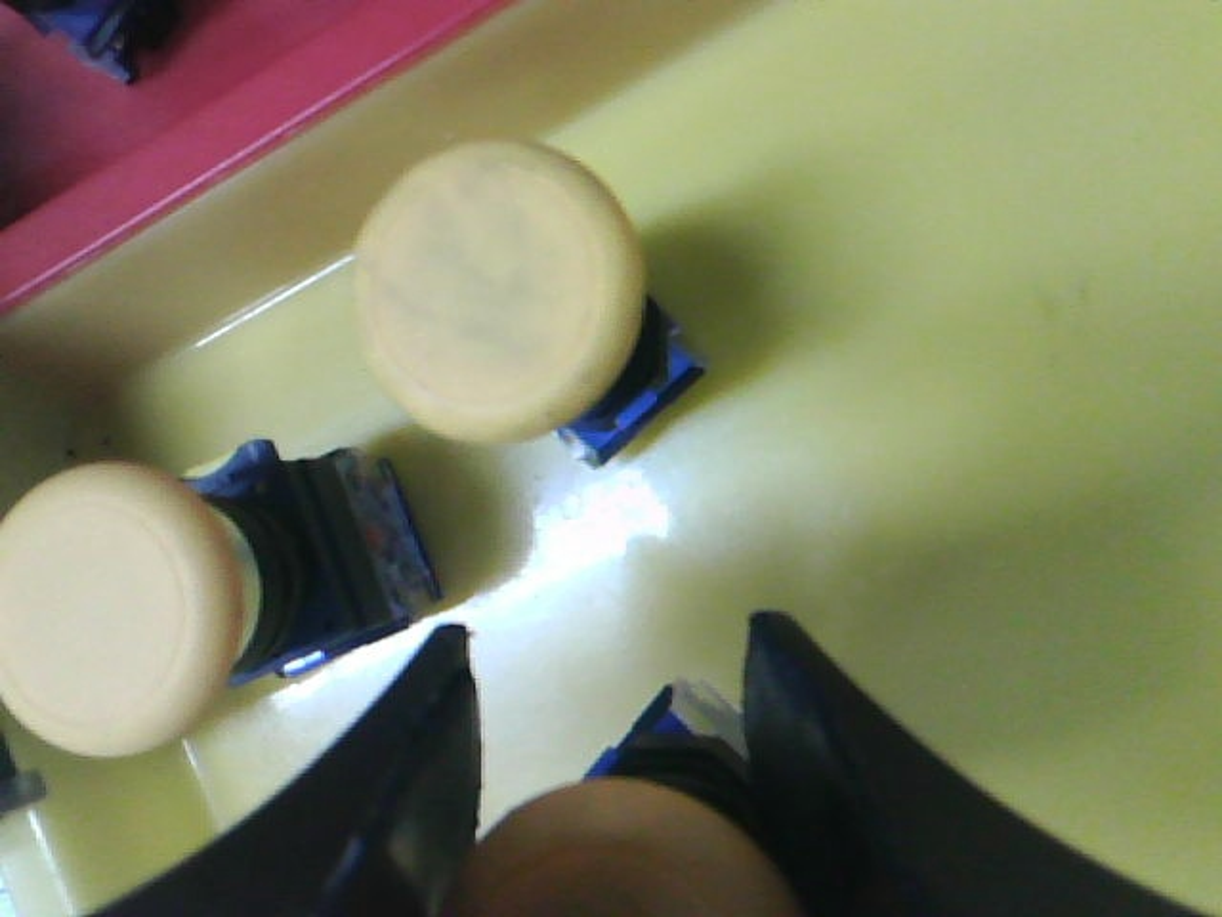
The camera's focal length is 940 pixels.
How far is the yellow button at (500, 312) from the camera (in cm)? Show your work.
Real span ~ 3.8 cm
Edge pixels: (500, 142), (500, 440)
Span in pixels = 440 - 142 = 298 px
Depth = focal length * real span / span in pixels = 940 * 3.8 / 298 = 12.0 cm
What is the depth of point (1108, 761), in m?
0.172
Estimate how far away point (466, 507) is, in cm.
19.8
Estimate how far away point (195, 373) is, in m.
0.211
